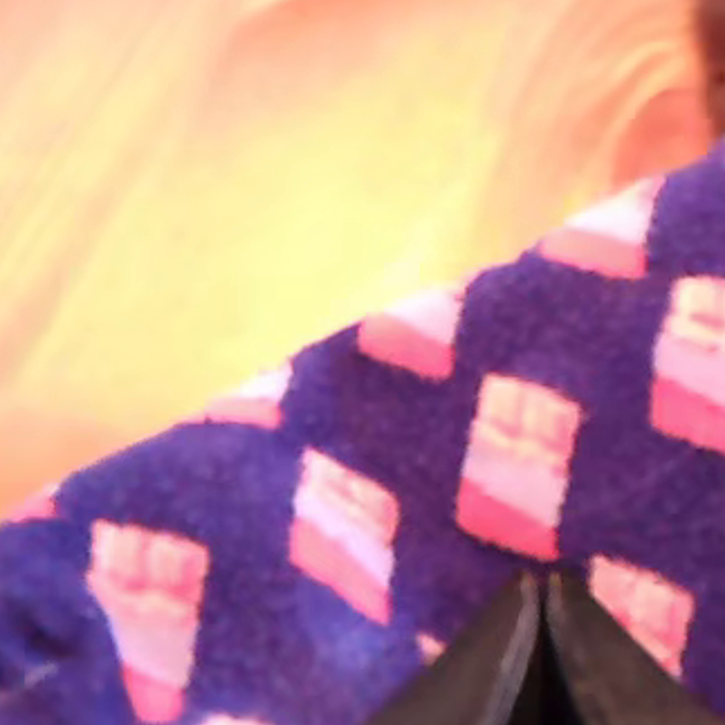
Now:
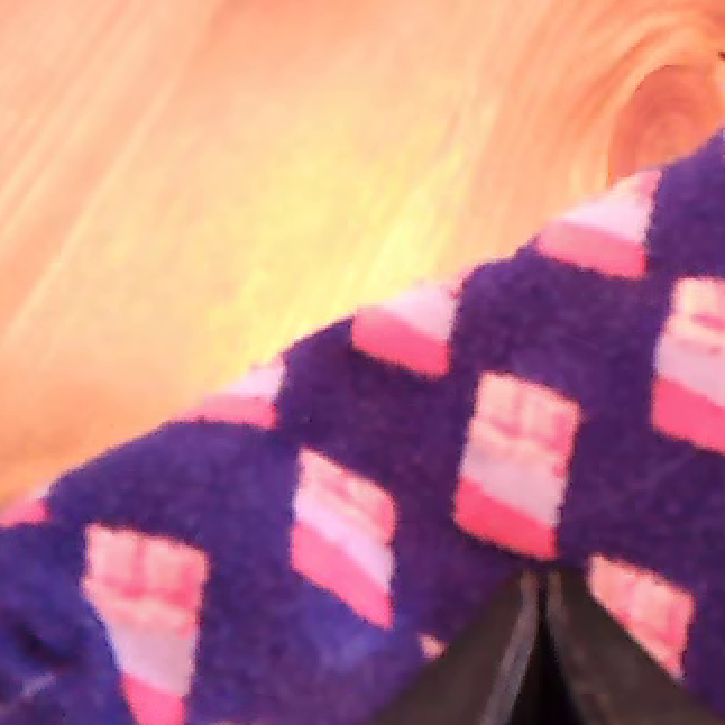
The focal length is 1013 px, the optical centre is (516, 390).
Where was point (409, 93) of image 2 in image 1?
[411, 127]
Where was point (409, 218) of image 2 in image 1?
[414, 251]
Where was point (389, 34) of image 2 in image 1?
[390, 71]
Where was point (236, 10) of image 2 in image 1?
[240, 54]
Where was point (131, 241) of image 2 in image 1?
[141, 283]
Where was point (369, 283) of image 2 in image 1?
[376, 317]
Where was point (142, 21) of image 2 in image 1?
[149, 68]
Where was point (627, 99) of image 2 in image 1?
[627, 125]
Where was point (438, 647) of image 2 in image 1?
moved
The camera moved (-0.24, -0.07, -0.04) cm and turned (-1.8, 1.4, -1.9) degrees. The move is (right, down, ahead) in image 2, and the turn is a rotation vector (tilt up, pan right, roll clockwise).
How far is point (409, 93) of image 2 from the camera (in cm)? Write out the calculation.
Match in image 1: (411, 127)
Lens distortion: small
Corrected for the turn = (411, 127) rotated by (1.8, -1.4, 1.9) degrees = (394, 88)
Parallax in x = 394 - 409 = -15 px
Pixels from centre = 394 - 516 = -122 px
Depth = (focal length * move right - pixels from centre * move ahead) / parallax = (1013 * (-0.24) - (-122) * (-0.04)) / (-15) = (-243.12 - 4.88) / (-15) = -248 / (-15) = 16.5 cm
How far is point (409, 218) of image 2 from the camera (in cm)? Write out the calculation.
Match in image 1: (414, 251)
Lens distortion: small
Corrected for the turn = (414, 251) rotated by (1.8, -1.4, 1.9) degrees = (394, 214)
Parallax in x = 394 - 409 = -15 px
Pixels from centre = 394 - 516 = -122 px
Depth = (focal length * move right - pixels from centre * move ahead) / parallax = (1013 * (-0.24) - (-122) * (-0.04)) / (-15) = (-243.12 - 4.88) / (-15) = -248 / (-15) = 16.5 cm
